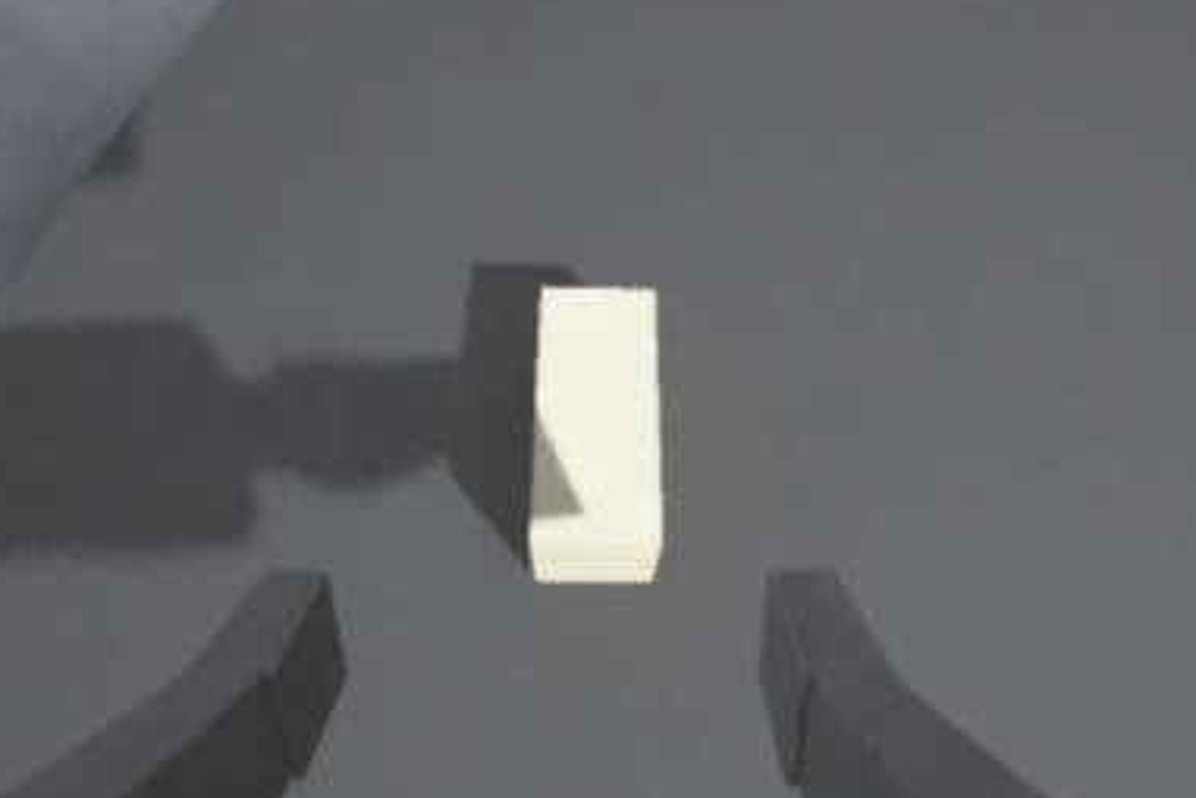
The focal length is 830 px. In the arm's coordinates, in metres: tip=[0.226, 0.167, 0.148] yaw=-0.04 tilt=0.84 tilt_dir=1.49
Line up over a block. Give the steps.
Block: pixel (598, 438)
Spot straight below the gripper: (557, 699)
Gap right in the image ≈ 0.009 m
Gap up in the image ≈ 0.054 m
Image right, in the arm's axes = (cos(yaw), sin(yaw)) = (cos(-0.04), sin(-0.04)) = (0.999, -0.040)
Image up, in the arm's axes = (-sin(yaw), cos(yaw)) = (0.040, 0.999)
Move = gap right × image right + gap up × image up = 0.009 × (0.999, -0.040) + 0.054 × (0.040, 0.999) = (0.011, 0.054) m
Target = tip + move = (0.226, 0.167) + (0.011, 0.054) = (0.237, 0.221) m
Distance to move = √(0.011² + 0.054²) = 0.055 m
Lined up before moving (within 0.02 m)? 0.055 ≥ 0.02, so no
